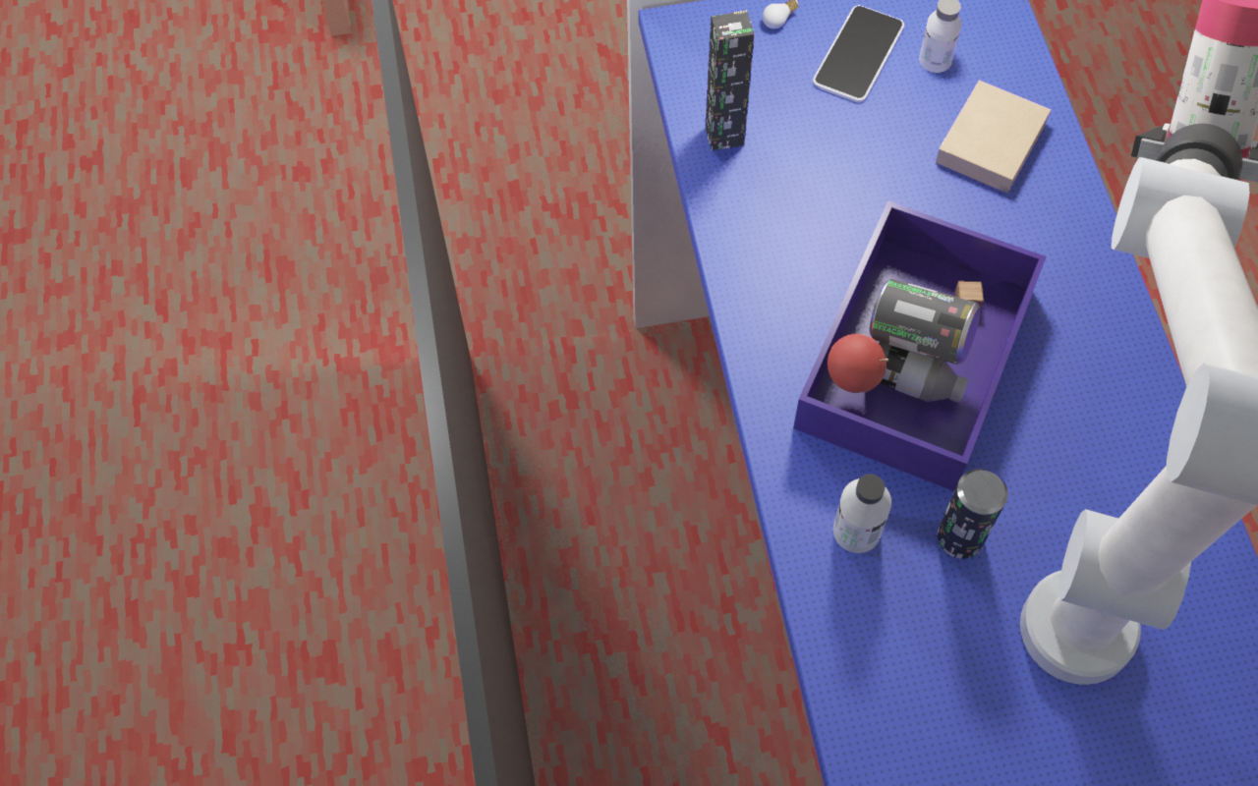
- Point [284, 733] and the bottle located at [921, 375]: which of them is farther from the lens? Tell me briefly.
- Point [284, 733] is more distant.
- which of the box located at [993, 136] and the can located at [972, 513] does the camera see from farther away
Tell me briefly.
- The box is the farther one.
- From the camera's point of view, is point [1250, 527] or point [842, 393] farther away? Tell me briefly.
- I'd go with point [1250, 527].
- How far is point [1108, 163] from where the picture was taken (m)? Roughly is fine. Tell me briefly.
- 3.0 metres or so.
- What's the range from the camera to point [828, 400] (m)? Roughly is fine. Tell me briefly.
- It's roughly 1.8 metres from the lens.
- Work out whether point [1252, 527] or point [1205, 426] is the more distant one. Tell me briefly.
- I think point [1252, 527].
